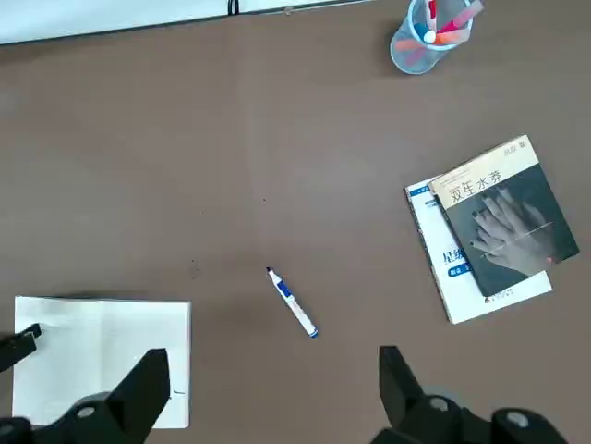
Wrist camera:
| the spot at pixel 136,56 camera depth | 584 millimeters |
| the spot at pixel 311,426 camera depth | 597 millimeters |
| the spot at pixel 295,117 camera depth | 587 millimeters |
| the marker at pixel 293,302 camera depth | 583 millimeters |
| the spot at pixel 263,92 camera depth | 586 millimeters |
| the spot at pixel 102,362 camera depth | 582 millimeters |
